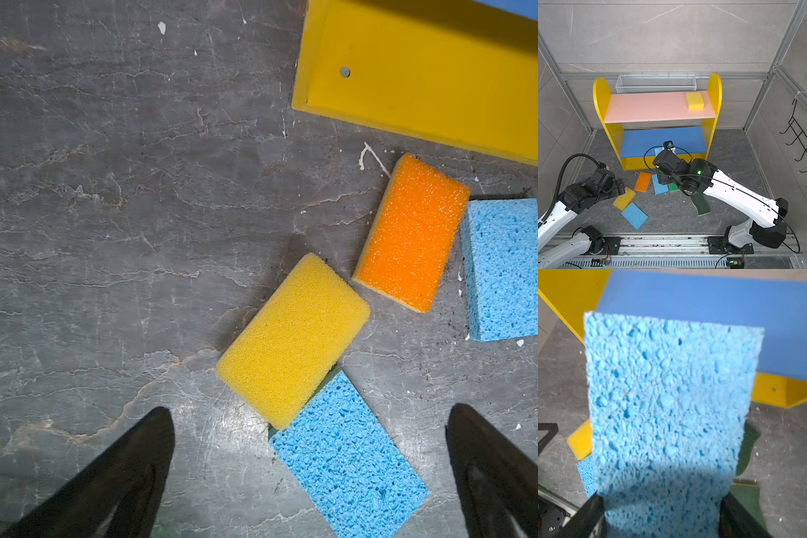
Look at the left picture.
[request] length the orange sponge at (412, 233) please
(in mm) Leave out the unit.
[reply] 115
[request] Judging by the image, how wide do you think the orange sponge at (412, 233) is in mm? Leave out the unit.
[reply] 73
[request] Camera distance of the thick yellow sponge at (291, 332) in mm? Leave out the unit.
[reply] 231
